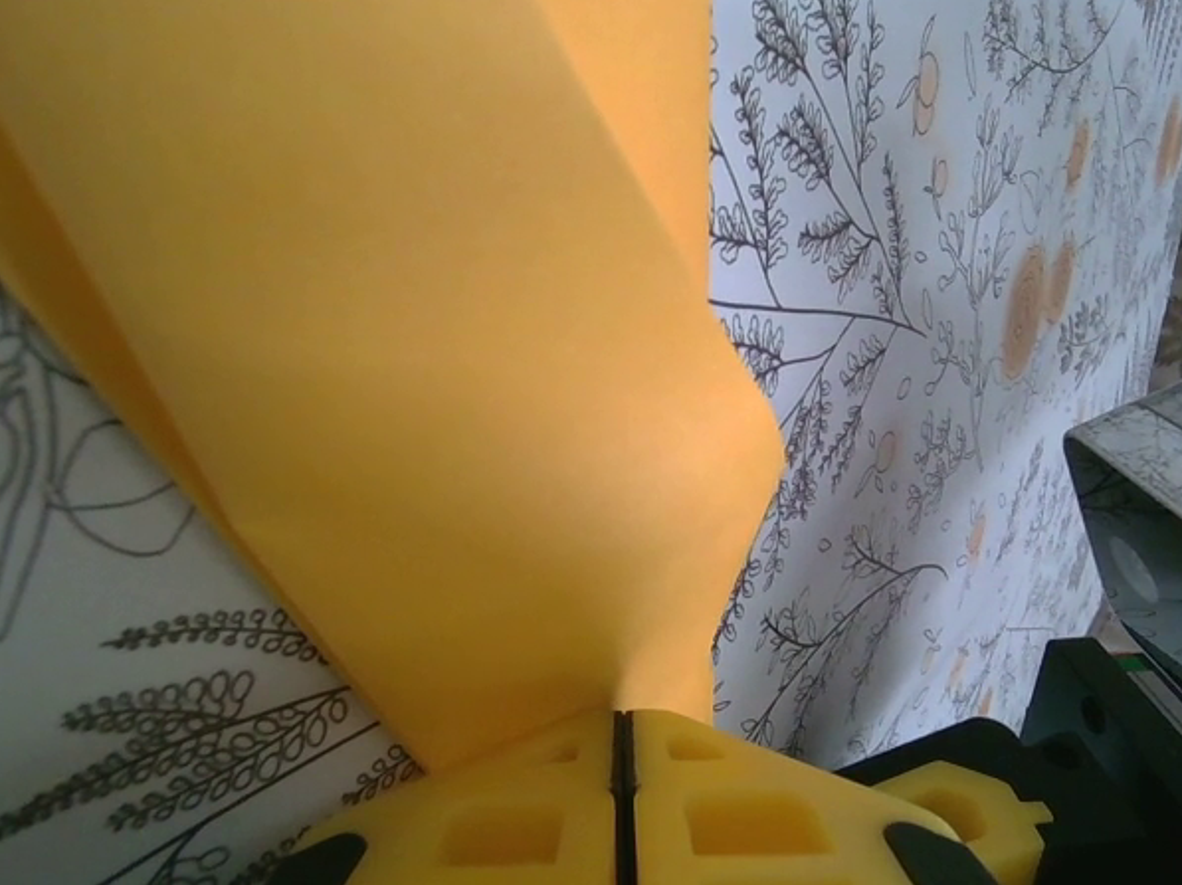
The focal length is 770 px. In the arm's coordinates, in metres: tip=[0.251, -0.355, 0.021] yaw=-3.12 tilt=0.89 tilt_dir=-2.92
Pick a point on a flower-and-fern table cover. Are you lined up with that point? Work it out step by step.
Flower-and-fern table cover: pixel (951, 169)
Going straight down, the gripper lands at: (584, 725)
Offset right in the picture: about 0.110 m
Offset up in the picture: about 0.071 m
Picture right, in the arm's axes = (cos(yaw), sin(yaw)) = (cos(-3.12), sin(-3.12)) = (-1.000, -0.022)
Picture up, in the arm's axes = (-sin(yaw), cos(yaw)) = (0.022, -1.000)
Move = offset right * picture right + offset up * picture up = 0.110 * (-1.000, -0.022) + 0.071 * (0.022, -1.000) = (-0.108, -0.073) m
Target = tip + move = (0.251, -0.355) + (-0.108, -0.073) = (0.143, -0.428) m
Distance to move = sqrt((-0.108)^2 + (-0.073)^2) = 0.130 m
Lined up (within 0.02 m)? 0.130 >= 0.02, so no
